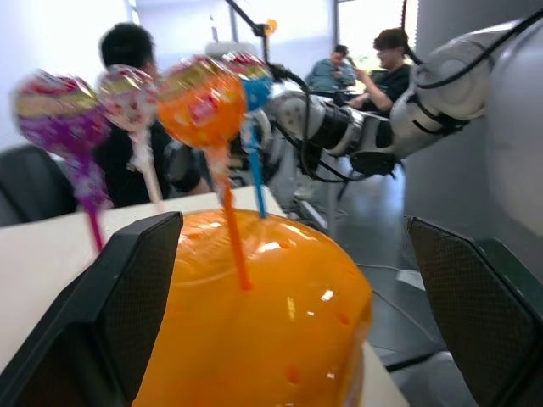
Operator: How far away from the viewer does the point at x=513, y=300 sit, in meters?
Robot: I'd say 0.061 m.
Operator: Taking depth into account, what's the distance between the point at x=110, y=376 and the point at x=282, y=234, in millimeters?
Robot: Close to 119 mm.
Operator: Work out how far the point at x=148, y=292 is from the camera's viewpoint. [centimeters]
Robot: Looks like 7.6 cm.
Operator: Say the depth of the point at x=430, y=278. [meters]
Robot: The depth is 0.091 m.
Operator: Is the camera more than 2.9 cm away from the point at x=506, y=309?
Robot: yes
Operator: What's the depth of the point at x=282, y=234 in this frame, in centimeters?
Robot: About 17.4 cm from the camera.
